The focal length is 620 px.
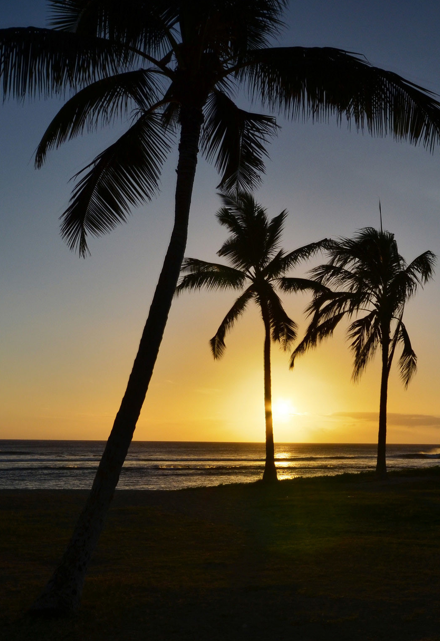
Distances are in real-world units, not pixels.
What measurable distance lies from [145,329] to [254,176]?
4186 mm

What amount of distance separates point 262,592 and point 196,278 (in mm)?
15796

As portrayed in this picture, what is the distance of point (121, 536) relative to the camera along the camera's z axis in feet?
35.2

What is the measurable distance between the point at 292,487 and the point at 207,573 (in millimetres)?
12516

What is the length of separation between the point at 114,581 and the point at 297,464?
173 feet

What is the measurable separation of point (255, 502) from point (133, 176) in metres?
10.8

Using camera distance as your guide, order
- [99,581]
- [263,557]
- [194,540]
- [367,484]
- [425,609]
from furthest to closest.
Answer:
1. [367,484]
2. [194,540]
3. [263,557]
4. [99,581]
5. [425,609]

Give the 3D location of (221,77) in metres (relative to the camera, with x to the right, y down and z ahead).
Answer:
(0.02, -3.02, 7.71)

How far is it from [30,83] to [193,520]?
30.3 ft

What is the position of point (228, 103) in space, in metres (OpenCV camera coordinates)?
(0.11, -3.05, 8.76)

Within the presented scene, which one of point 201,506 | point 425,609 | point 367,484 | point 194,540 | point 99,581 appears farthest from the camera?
point 367,484

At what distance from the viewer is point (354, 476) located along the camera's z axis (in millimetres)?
23265

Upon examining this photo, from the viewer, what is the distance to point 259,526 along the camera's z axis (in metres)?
11.9

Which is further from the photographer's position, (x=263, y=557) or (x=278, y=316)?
(x=278, y=316)

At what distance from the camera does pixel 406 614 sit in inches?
234

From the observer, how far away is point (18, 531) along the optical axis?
1105 cm

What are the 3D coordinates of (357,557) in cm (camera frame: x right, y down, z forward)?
(197, 340, 871)

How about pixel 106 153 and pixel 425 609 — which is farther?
pixel 106 153

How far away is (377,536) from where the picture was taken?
10423mm

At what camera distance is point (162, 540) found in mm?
10326

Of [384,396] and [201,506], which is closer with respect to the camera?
[201,506]

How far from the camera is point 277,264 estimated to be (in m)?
21.8

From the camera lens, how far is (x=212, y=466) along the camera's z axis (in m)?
59.6
